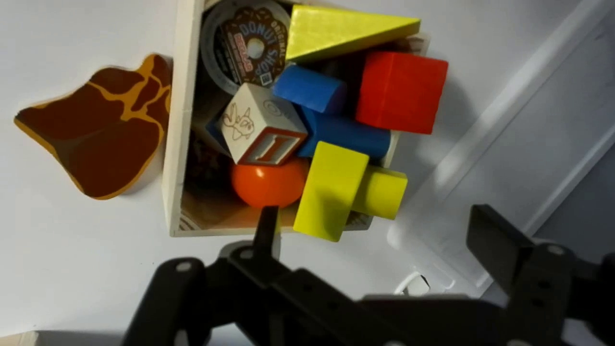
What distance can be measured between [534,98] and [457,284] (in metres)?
0.22

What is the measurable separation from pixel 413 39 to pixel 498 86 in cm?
17.8

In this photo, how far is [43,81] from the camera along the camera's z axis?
18.5 cm

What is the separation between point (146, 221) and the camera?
0.24m

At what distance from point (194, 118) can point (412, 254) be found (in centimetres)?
26.7

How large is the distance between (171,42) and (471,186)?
0.30m

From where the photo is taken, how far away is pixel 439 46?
0.28 metres

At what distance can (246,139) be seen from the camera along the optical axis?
171 millimetres

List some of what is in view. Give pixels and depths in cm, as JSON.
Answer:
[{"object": "yellow block", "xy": [331, 192], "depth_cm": 19.8}, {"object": "red cube", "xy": [403, 91], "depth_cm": 18.2}, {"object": "donut-shop pod", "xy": [242, 45], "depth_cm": 17.1}, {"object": "lettered block", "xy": [264, 126], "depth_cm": 16.3}, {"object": "brown slab", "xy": [103, 132], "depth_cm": 19.7}, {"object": "orange ball", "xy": [269, 184], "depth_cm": 20.3}]

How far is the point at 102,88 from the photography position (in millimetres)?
188

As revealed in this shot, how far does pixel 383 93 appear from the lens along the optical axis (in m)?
0.18

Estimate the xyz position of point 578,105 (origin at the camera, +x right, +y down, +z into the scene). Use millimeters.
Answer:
(286, -74, 376)

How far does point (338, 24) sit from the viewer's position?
0.16 metres

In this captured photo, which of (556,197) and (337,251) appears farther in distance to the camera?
(556,197)

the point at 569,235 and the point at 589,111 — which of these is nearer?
the point at 589,111

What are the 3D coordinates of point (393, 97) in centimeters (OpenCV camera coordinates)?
(4.3, -4.0, 18.2)

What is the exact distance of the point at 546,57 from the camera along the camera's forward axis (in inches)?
12.80

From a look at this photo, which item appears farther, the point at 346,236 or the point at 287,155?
the point at 346,236
